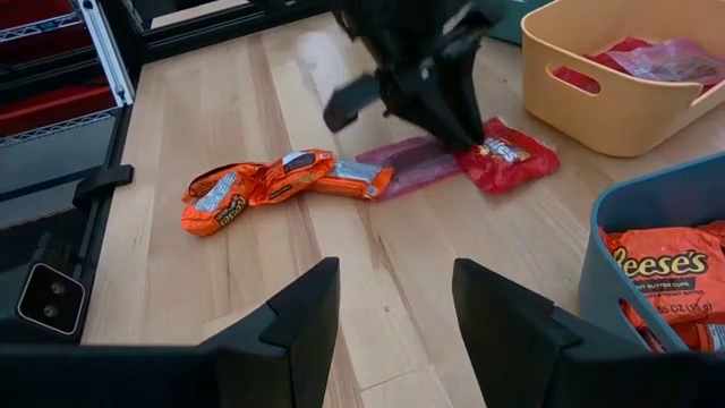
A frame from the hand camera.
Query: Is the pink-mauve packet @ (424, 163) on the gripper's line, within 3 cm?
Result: Nope
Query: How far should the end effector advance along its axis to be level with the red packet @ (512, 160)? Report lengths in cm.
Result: About 19.9 cm along the axis.
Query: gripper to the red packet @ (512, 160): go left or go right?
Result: The answer is right.
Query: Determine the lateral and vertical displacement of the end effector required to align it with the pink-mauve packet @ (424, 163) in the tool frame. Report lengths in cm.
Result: Shift 4.2 cm right and 2.4 cm down.
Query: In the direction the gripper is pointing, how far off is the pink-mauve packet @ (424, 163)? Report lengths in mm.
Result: Roughly 224 mm ahead of the tips.
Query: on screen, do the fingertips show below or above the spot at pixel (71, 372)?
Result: In the photo, the fingertips are above the spot at pixel (71, 372).
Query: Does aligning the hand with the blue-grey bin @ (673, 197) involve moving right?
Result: Yep
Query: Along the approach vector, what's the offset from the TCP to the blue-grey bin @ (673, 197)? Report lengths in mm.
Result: About 98 mm.
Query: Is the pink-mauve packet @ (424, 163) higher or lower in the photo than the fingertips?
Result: The pink-mauve packet @ (424, 163) is higher in the photo.
